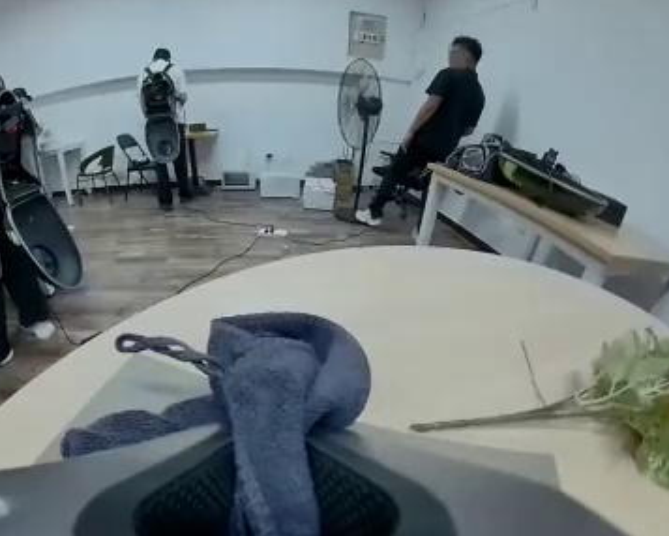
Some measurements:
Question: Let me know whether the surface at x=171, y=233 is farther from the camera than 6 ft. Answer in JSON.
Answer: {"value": true}

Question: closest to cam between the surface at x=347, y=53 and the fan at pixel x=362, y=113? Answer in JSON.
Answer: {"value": "fan at pixel x=362, y=113"}

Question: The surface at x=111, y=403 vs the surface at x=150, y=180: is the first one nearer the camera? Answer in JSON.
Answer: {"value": true}

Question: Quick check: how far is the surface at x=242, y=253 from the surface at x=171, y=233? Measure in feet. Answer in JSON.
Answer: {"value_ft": 2.5}

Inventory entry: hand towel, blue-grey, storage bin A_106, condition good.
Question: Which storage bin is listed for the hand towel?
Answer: The hand towel is listed in storage bin A_106.

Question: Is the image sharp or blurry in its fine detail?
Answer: Blurry

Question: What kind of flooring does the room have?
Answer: The room has a wood-look plank floor.

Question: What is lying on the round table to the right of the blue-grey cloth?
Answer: A leafy green sprig with a long stem is lying to the right of the cloth.

